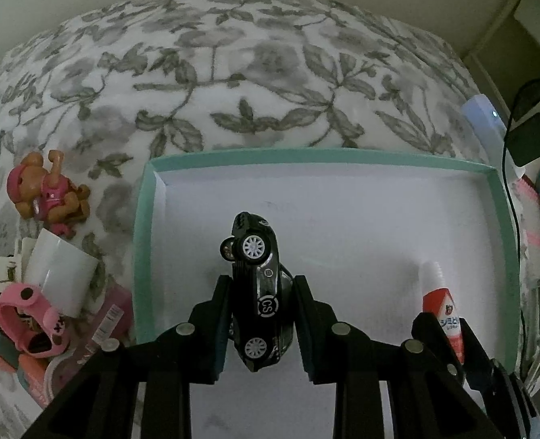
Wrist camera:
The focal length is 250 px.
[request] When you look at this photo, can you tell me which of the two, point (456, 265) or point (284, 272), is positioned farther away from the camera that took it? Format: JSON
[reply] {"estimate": "point (456, 265)"}
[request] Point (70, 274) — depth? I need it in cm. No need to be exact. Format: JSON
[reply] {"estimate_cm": 10}
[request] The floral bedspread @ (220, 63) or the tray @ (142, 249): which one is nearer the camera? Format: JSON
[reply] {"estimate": "tray"}
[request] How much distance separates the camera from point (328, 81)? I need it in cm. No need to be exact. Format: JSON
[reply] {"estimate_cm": 19}
